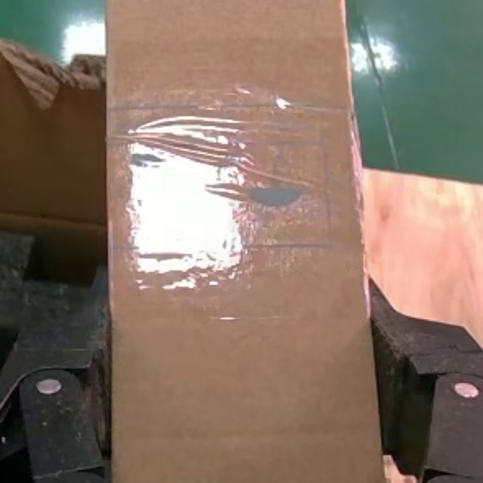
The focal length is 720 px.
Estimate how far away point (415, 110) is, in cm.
161.9
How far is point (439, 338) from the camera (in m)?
0.134
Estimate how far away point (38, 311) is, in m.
0.482
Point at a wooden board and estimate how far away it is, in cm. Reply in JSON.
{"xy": [436, 223], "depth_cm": 132.7}
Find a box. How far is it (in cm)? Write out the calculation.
Position in the image: (248, 482)
Endpoints: (112, 312), (365, 295)
Span in the image = sqrt((365 - 112)**2 + (312 - 295)**2) = 254 px
Real span ~ 5.1 cm
Distance from the camera = focal length * real span / span in the image = 720 * 5.1 / 254 = 14.5 cm
